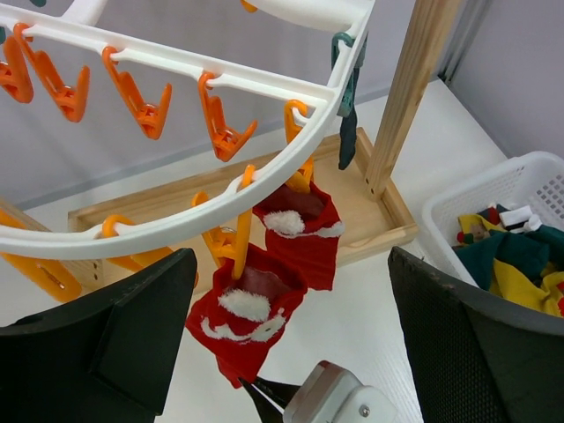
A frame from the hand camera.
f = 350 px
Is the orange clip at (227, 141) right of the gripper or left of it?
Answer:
The answer is left.
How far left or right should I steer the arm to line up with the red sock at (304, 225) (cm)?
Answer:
That's 1.0 centimeters right.
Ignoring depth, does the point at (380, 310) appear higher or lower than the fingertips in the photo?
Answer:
The point at (380, 310) is lower in the photo.
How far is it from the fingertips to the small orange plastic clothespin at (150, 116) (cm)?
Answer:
About 15.2 centimeters straight-line.
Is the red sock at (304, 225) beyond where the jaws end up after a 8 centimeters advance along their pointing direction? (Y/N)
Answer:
N
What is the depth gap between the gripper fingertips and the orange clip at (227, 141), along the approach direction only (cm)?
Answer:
About 9.8 centimeters along the axis.
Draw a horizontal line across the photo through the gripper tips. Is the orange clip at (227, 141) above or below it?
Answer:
In the photo, the orange clip at (227, 141) is above the gripper tips.
